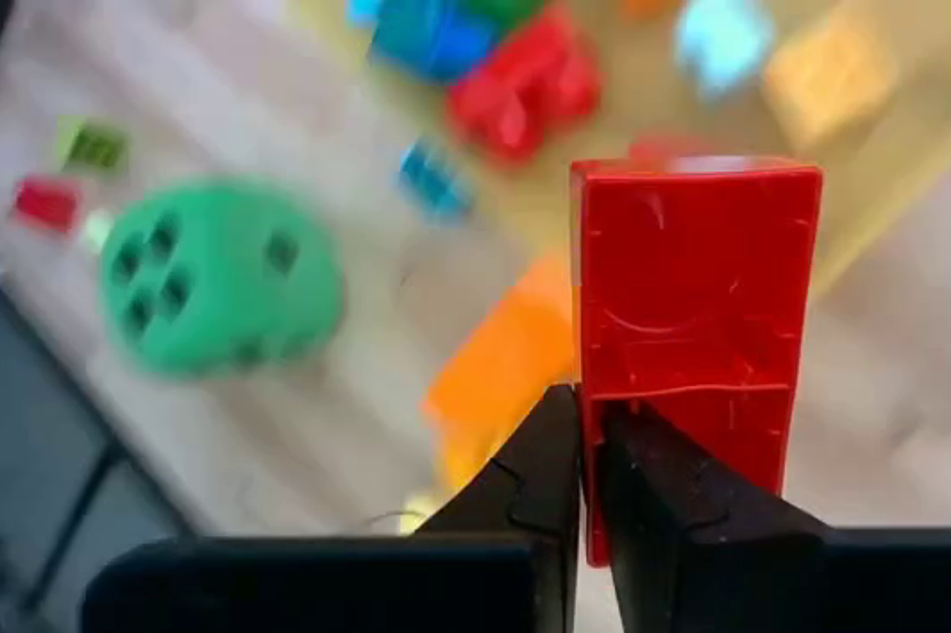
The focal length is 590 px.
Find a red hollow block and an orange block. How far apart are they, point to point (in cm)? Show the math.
Red hollow block: pixel (49, 197), depth ≈ 39.5 cm
Orange block: pixel (513, 358), depth ≈ 24.2 cm
Difference across the image ≈ 33.9 cm
Depth difference = 39.5 - 24.2 = 15.3 cm
Total distance = √(difference across the image² + depth difference²) = √(33.9² + 15.3²) = 37.2 cm
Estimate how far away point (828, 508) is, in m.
0.23
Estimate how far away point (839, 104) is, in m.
0.21
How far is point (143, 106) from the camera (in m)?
0.38
